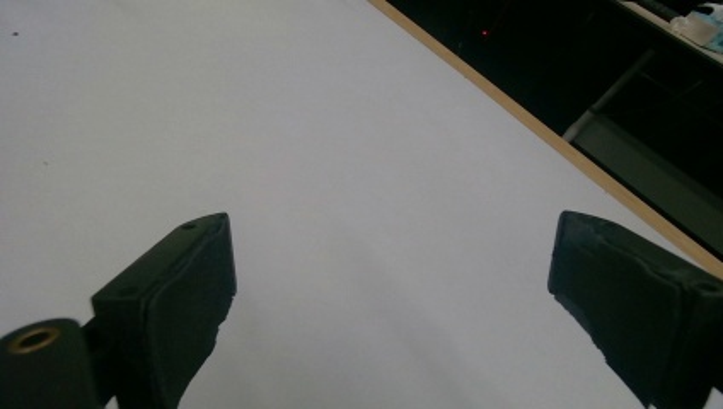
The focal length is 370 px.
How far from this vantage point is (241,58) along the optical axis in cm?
29.7

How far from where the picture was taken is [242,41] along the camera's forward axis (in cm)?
31.4

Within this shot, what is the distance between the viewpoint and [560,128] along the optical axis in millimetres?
1616

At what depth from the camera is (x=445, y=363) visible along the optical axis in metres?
0.185

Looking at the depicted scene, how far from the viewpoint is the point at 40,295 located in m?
0.141

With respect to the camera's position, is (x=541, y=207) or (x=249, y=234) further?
(x=541, y=207)

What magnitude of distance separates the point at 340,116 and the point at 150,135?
0.447 feet

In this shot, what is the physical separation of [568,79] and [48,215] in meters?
1.824

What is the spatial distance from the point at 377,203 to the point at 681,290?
18.7 cm

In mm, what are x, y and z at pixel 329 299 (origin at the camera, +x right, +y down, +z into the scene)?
(-15, 47, 185)

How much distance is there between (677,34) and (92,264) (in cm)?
132.5

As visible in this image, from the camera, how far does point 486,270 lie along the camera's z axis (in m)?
0.239

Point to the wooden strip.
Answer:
(546,128)

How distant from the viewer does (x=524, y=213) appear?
298mm

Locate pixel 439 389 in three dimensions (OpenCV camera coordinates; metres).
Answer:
(0.038, 0.087, 0.175)

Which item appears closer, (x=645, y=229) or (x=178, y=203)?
(x=178, y=203)

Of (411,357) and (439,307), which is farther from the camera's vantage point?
(439,307)

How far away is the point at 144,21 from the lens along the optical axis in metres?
0.283
